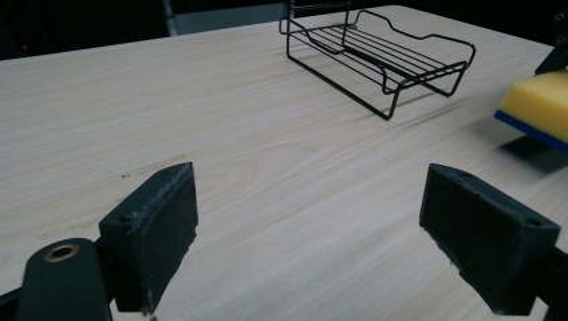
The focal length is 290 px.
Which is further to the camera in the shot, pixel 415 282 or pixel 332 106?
pixel 332 106

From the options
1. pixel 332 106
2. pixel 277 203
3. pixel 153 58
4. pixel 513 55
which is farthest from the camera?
pixel 513 55

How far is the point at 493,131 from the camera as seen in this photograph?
29.3 cm

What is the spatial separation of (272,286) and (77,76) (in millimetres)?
362

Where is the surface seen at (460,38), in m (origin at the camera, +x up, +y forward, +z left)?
(0.217, 0.508, -0.310)

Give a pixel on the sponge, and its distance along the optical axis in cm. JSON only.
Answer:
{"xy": [540, 103], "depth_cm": 21.9}

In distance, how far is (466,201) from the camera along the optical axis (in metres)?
0.081

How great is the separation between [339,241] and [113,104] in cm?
27.6

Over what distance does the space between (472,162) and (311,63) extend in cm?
24.0

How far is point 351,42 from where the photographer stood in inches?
18.75

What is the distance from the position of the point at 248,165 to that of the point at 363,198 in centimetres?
9.7

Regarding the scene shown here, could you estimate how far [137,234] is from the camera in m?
0.063

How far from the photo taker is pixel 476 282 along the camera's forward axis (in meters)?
0.079

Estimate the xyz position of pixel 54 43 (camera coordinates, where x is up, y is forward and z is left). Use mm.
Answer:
(387, 949, 757)

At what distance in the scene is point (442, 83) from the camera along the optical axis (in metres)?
0.372

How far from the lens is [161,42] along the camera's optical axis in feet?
1.487

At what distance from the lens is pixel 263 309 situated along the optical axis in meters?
0.158

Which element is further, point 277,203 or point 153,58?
point 153,58
